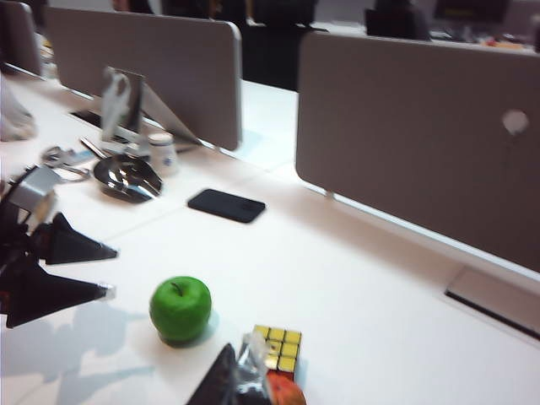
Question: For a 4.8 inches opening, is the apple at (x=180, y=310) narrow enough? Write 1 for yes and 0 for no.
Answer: 1

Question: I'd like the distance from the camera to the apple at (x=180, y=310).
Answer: 18.9 inches

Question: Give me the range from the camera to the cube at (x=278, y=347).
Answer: 17.3 inches

